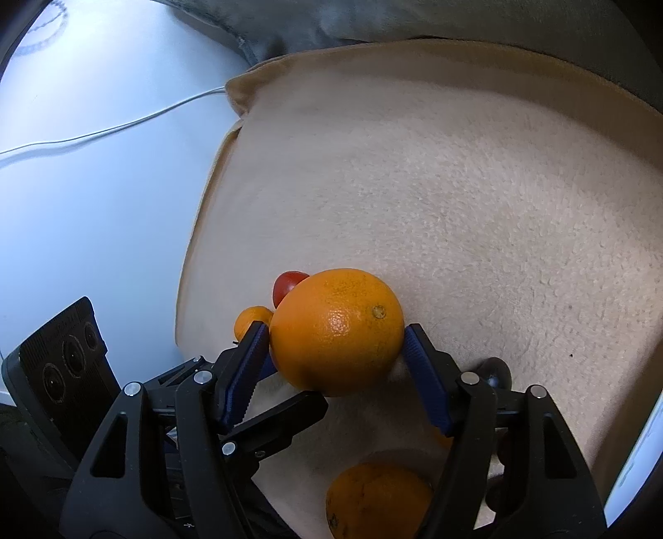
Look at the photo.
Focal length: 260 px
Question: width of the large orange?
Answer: My estimate is 63 millimeters.

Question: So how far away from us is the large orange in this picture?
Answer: 96 millimeters from the camera.

